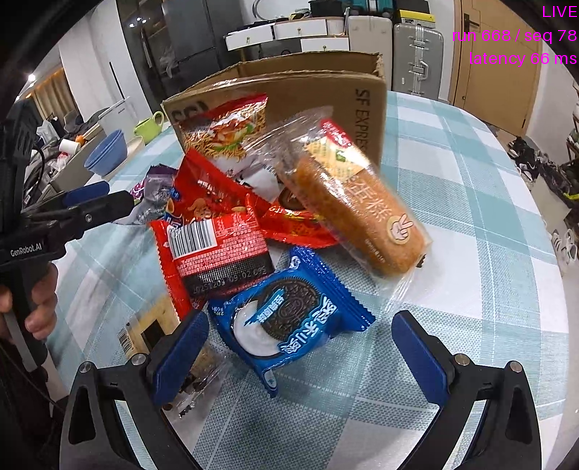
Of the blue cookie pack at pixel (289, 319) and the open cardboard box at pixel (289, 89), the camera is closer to the blue cookie pack.
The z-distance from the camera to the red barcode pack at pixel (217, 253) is 12.9 cm.
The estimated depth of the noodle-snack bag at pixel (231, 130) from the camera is 14.4 cm.
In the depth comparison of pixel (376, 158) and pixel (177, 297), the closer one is pixel (177, 297).
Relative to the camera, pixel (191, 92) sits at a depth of 16.6 cm.
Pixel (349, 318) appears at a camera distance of 11.3 cm.
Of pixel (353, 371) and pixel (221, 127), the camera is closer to pixel (353, 371).
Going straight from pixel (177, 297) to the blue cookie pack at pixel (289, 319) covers 7.2 cm.
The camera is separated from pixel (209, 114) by 14.9 cm.
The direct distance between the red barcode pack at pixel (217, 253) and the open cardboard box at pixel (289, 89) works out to 12.6 cm.
